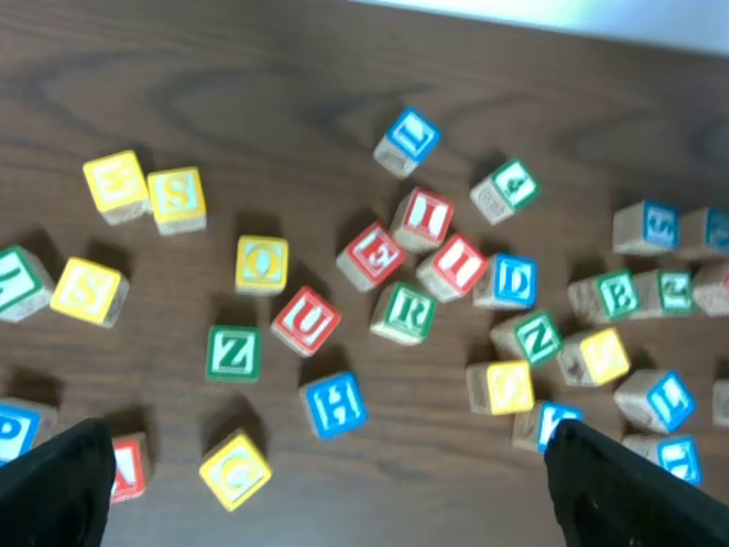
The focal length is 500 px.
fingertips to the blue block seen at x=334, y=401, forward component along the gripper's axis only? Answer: 6.2 in
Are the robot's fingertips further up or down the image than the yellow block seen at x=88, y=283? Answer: down
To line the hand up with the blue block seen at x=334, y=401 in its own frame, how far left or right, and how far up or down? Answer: 0.2 in to the right, 4.8 in down
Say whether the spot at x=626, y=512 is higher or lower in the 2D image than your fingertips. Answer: lower
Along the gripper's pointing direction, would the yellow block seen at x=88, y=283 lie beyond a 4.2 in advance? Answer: yep
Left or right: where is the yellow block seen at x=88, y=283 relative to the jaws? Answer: left
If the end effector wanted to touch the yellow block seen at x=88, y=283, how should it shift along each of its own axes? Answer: 5.2 in to the left, 2.1 in down, 6.8 in forward
